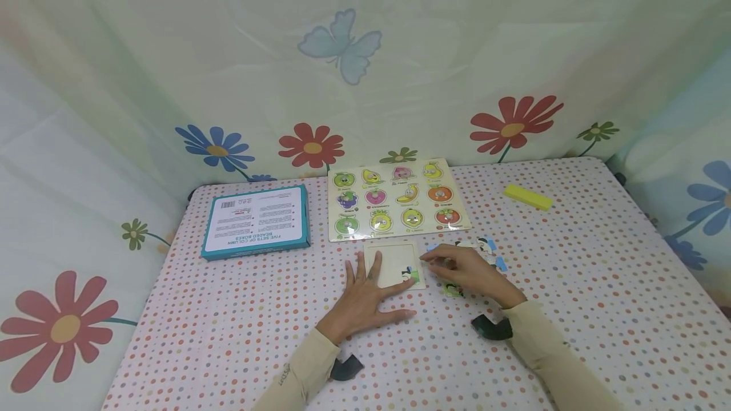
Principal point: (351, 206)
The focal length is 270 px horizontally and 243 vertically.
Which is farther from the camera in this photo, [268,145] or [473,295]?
[268,145]

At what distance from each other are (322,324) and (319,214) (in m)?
0.275

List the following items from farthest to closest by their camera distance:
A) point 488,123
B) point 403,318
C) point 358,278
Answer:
point 488,123
point 358,278
point 403,318

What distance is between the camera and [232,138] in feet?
1.848

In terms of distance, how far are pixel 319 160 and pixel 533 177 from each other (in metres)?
0.499

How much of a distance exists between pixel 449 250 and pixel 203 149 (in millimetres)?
559

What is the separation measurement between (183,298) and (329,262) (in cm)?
30.6

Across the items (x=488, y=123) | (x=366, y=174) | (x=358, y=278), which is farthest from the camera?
(x=366, y=174)

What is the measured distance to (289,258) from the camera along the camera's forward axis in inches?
22.57

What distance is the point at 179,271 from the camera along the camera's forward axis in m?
0.588

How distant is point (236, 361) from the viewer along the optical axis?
46.9 cm

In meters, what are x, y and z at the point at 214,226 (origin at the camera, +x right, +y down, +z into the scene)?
(-0.306, 0.049, 0.608)

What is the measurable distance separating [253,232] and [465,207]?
0.461m

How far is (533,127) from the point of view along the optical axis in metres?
0.554

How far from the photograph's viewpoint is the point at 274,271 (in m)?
0.562

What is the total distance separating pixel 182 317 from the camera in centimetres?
52.9

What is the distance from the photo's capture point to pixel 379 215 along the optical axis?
1.977ft

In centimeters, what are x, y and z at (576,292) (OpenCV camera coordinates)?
(38.7, 16.4, 46.6)

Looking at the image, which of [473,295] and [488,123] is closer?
[473,295]

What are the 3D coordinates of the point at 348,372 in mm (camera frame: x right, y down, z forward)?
(-4, 285, 420)

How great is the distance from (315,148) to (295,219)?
0.616ft

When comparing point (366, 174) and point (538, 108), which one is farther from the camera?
point (366, 174)

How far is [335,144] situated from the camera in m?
0.615
